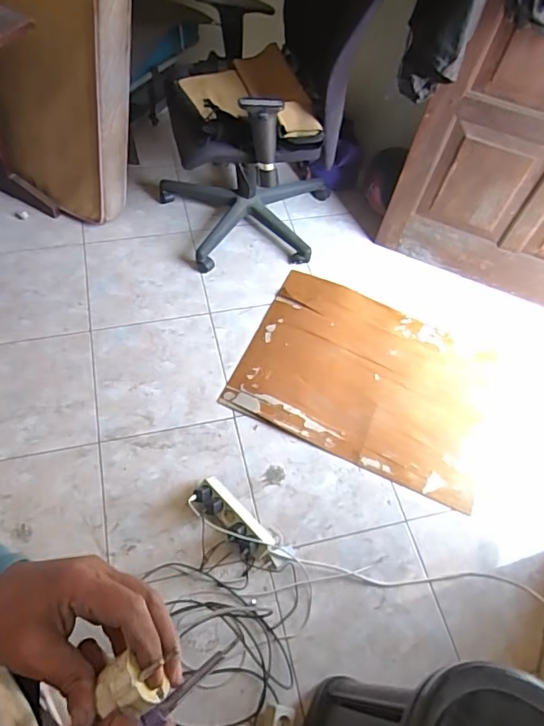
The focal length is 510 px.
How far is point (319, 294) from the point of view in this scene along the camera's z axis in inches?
70.74

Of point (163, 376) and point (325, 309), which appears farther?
point (325, 309)

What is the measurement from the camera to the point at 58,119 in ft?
5.384

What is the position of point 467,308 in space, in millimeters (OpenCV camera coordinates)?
(716, -206, 1892)

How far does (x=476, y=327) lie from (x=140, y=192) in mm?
1411

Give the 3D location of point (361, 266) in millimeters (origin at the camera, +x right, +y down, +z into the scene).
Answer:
(341, -377, 1964)

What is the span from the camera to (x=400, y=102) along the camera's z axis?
6.398ft

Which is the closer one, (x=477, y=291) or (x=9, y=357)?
(x=9, y=357)

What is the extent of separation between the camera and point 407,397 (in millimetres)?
1628

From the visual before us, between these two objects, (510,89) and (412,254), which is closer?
(510,89)

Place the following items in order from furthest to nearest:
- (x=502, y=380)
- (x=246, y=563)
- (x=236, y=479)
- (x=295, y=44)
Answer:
(x=502, y=380)
(x=295, y=44)
(x=236, y=479)
(x=246, y=563)

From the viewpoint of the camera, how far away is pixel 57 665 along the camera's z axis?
1.035 feet

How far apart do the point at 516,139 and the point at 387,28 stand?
25.22 inches

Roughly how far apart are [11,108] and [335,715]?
1.991 m

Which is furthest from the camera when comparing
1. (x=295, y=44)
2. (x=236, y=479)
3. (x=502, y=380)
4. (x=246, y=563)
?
(x=502, y=380)

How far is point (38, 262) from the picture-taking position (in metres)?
1.785

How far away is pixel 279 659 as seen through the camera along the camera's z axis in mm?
1224

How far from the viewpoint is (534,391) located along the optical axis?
6.269ft

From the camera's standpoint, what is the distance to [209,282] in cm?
182.4

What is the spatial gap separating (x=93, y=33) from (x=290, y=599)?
1.702 metres

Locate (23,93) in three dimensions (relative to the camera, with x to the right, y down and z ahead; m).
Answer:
(-0.841, -0.909, 1.633)

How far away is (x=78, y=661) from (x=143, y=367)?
1.330m

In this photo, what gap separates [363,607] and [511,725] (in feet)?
2.802
